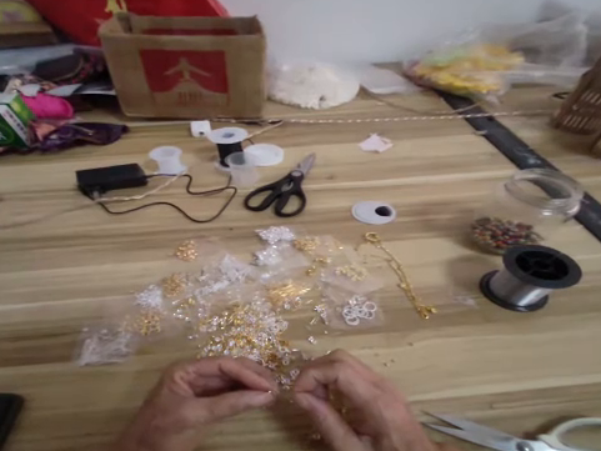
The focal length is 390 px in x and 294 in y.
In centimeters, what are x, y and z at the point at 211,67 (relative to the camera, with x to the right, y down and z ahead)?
(-14.7, -34.0, 64.4)

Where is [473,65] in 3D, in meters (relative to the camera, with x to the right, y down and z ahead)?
(0.337, -0.413, 0.805)

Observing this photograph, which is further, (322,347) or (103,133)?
(103,133)

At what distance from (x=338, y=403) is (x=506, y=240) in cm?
31.2

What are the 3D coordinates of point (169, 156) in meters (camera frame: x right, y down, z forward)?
(-0.203, -0.140, 0.596)

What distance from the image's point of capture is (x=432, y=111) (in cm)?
78.2

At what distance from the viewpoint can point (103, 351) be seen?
1.179ft

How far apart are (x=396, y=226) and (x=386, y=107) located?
413 millimetres

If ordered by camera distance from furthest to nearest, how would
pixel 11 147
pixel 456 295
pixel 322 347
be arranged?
pixel 11 147, pixel 456 295, pixel 322 347

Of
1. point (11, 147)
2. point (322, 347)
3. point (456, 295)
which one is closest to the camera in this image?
point (322, 347)

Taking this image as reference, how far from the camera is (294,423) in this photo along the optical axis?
311mm

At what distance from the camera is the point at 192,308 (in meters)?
0.40

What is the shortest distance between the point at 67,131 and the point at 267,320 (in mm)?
577

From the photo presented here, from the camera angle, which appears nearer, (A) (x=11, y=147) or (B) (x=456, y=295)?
(B) (x=456, y=295)

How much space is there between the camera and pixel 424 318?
39.8 cm

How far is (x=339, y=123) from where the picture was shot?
28.73 inches

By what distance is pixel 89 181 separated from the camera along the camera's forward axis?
53.2cm

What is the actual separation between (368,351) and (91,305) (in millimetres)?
297

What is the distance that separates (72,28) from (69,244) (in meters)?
0.58

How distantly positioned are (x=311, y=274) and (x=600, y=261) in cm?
33.6

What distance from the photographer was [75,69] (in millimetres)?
731

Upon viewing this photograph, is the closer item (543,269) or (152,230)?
(543,269)

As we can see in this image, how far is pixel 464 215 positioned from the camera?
0.54 m
